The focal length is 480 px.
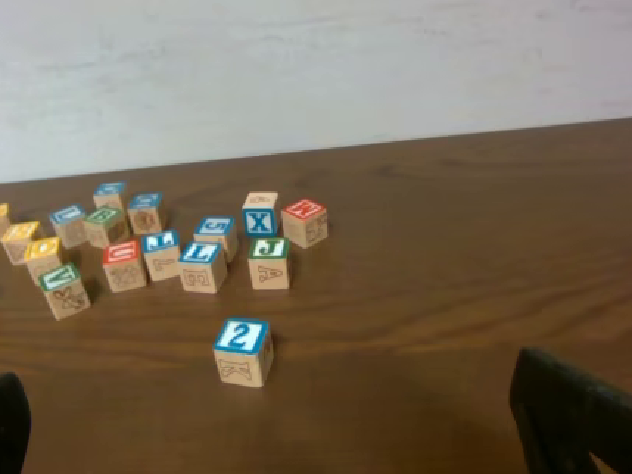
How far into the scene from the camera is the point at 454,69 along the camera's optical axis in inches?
22.59

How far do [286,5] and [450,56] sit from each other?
19.6 cm

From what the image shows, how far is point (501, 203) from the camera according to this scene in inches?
18.65

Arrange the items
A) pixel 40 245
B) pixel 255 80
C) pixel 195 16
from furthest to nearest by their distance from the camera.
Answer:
pixel 255 80, pixel 195 16, pixel 40 245

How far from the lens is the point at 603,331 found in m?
0.33

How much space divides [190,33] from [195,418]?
427mm

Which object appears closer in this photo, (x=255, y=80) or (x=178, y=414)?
(x=178, y=414)

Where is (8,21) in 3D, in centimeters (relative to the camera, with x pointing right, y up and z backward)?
(-35.4, 25.0, -50.4)

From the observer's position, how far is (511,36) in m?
0.56

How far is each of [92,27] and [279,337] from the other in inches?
16.77

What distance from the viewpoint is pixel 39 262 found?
1.293ft

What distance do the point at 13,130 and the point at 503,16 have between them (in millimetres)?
604

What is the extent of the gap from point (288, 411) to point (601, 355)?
0.639 ft

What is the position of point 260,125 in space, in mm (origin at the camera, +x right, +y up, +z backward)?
(-71, 140, -594)

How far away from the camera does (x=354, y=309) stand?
36.1 centimetres

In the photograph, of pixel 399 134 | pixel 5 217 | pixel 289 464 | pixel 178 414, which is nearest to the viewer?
pixel 289 464

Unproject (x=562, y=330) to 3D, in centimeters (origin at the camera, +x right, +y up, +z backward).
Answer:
(15.9, -6.1, -33.4)

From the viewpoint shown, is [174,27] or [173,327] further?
[174,27]

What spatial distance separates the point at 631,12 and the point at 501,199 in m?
0.27

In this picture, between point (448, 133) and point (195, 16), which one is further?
point (448, 133)

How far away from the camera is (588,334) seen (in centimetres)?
33.1

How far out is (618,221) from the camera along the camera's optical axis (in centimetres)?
43.8

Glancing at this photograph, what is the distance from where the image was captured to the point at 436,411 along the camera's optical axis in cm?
28.6
